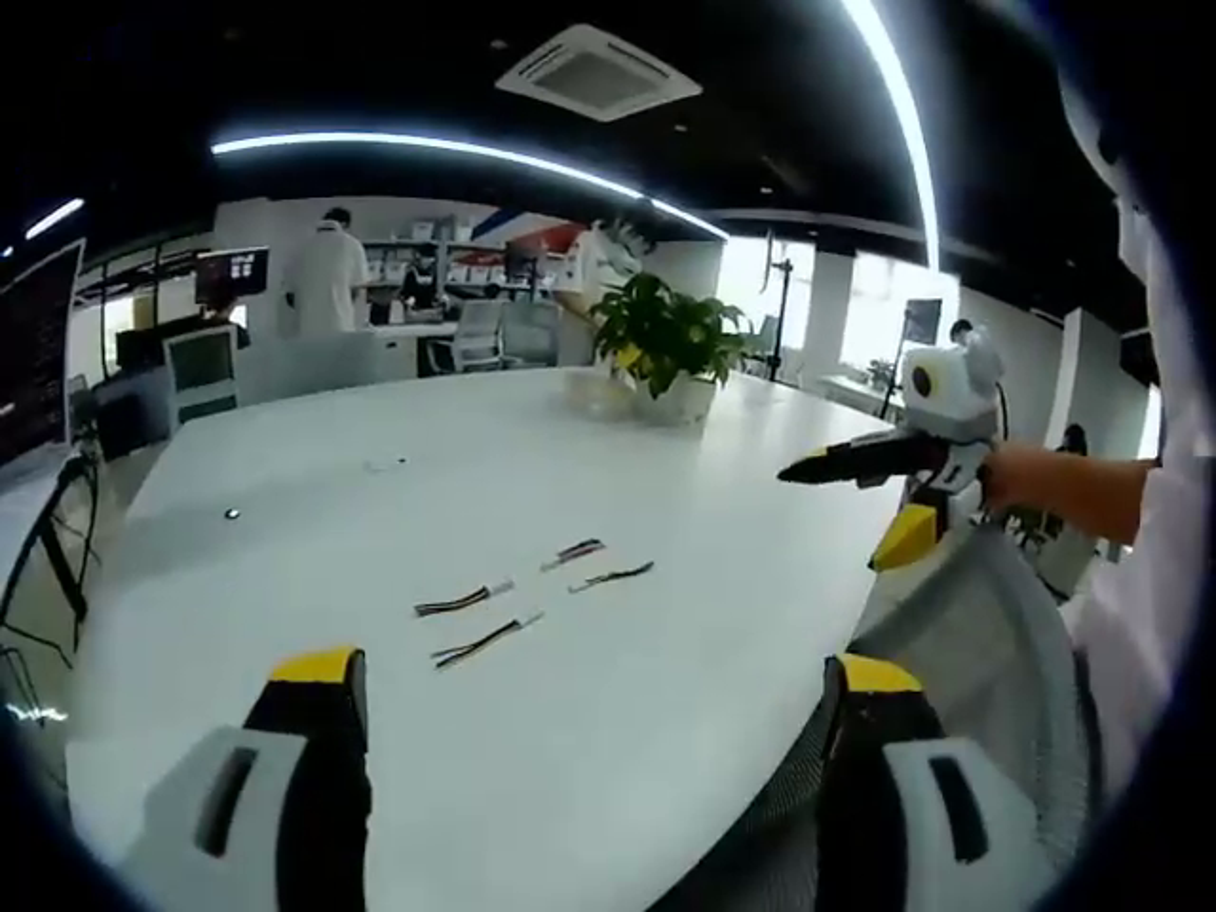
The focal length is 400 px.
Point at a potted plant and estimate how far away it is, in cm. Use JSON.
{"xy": [677, 342], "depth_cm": 78.6}
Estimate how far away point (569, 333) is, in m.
1.619
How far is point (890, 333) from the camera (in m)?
4.038
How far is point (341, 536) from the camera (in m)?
0.365
